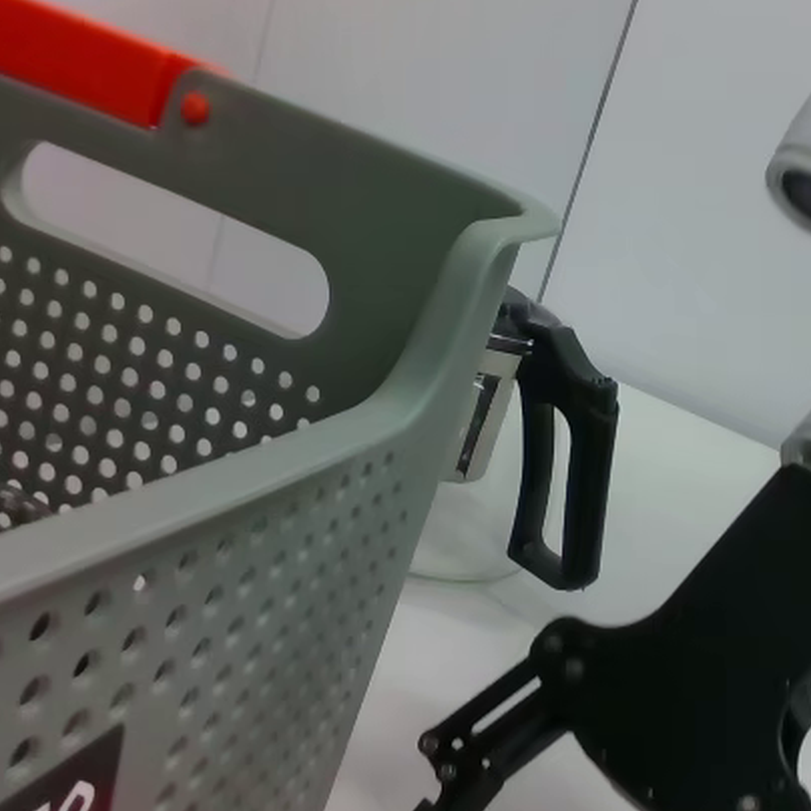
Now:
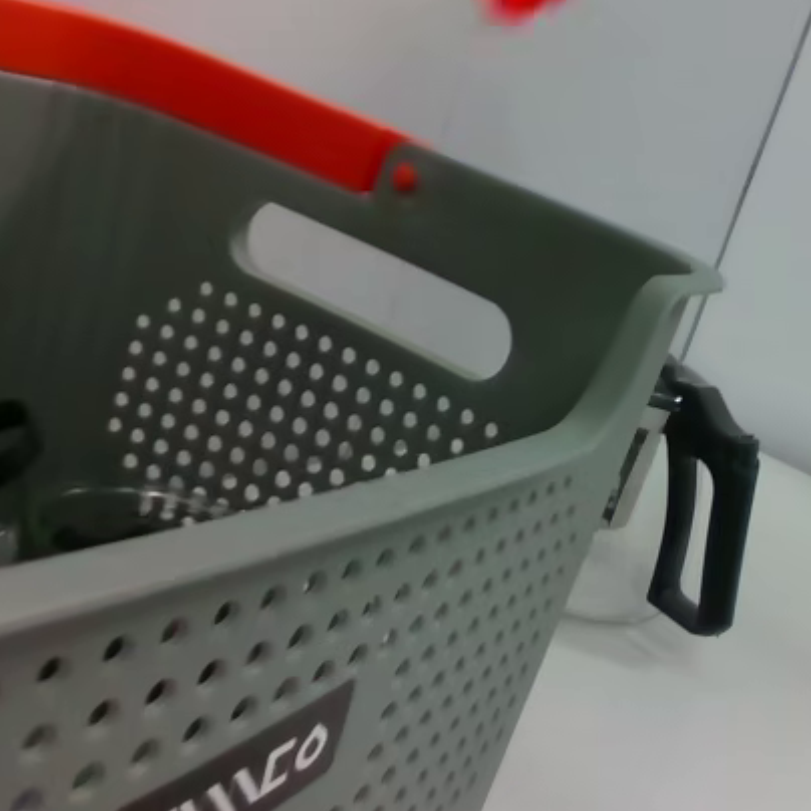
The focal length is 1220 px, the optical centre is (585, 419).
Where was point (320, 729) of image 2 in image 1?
[82, 786]
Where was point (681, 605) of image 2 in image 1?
[544, 559]
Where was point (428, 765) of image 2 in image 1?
[243, 788]
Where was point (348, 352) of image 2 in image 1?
[144, 310]
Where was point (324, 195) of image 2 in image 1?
[104, 132]
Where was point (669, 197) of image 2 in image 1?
[518, 121]
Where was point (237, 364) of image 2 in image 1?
[19, 327]
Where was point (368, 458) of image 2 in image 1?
[176, 429]
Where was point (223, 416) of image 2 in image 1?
[7, 387]
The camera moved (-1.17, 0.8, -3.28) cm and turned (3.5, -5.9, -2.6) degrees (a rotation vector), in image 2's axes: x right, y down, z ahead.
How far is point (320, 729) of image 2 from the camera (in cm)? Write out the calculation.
In image 1: (82, 786)
Lens distortion: small
With the camera's turn undone = (82, 786) rotated by (-3.5, 5.9, 2.6) degrees = (198, 833)
Shift in x = 198 - 320 = -122 px
Pixels from centre = 198 - 585 = -387 px
Depth = (focal length * move right - pixels from centre * move ahead) / shift = (1220 * (-1.17) - (-387) * (-3.28)) / (-122) = (-1427.4 - 1269.36) / (-122) = -2696.76 / (-122) = 22.1 cm
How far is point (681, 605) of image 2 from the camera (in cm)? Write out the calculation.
In image 1: (544, 559)
Lens distortion: small
With the camera's turn undone = (544, 559) rotated by (-3.5, 5.9, 2.6) degrees = (662, 636)
Shift in y = 636 - 605 = 31 px
Pixels from centre = 636 - 419 = 217 px
Depth = (focal length * move down - pixels from centre * move ahead) / shift = (1220 * 0.8 - 217 * (-3.28)) / 31 = (976 - (-711.76)) / 31 = 1687.76 / 31 = 54.4 cm
